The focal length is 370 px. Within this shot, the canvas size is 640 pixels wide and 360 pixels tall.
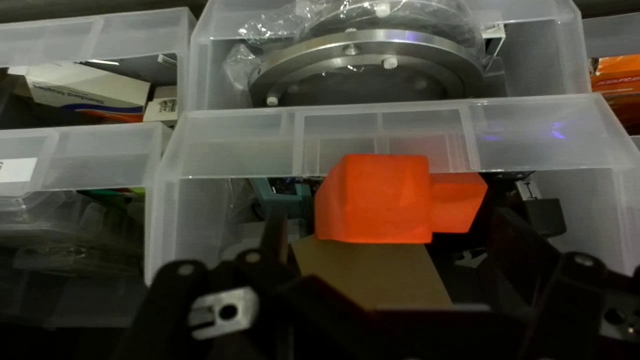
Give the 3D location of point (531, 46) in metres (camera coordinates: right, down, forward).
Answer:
(0.162, -0.102, 0.282)

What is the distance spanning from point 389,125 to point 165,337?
0.576ft

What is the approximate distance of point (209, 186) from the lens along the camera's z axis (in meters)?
0.27

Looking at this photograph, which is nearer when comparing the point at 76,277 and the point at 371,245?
the point at 371,245

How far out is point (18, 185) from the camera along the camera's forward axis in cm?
24.5

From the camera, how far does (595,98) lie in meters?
0.22

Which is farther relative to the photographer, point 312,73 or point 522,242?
point 312,73

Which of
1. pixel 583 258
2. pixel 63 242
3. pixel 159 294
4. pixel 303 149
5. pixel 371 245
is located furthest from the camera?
pixel 63 242

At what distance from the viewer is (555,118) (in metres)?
0.21

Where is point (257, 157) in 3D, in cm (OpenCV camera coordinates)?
(-3.9, -1.4, 22.3)

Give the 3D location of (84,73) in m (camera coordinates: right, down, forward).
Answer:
(-0.236, -0.107, 0.367)

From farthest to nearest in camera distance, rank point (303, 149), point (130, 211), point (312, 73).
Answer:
point (130, 211)
point (312, 73)
point (303, 149)

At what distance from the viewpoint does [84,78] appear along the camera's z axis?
36.7 cm

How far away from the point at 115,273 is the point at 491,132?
42.6cm

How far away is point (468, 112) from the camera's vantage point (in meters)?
0.22

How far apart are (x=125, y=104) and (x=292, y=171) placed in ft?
0.86

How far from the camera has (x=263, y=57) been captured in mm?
264

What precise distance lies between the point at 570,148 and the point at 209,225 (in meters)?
0.24

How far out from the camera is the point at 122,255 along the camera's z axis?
0.40m

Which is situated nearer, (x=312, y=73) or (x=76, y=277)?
(x=312, y=73)

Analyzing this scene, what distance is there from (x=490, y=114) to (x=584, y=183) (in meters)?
0.07

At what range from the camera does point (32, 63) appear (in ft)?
0.99

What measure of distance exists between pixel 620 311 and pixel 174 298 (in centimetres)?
13.1
